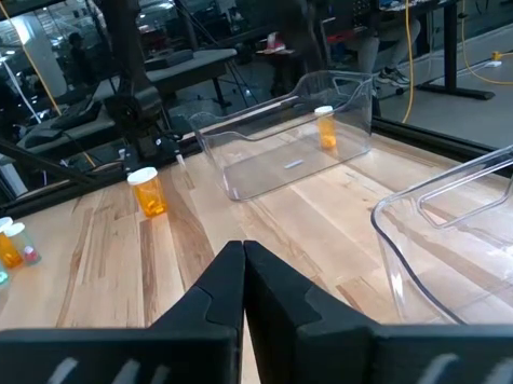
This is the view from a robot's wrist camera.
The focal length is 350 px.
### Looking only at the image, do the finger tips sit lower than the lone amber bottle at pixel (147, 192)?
Yes

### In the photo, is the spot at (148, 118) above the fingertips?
Yes

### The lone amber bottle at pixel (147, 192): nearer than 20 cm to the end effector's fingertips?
No

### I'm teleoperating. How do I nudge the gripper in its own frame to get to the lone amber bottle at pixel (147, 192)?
Left: 10.8 cm; down: 12.5 cm; forward: 38.8 cm

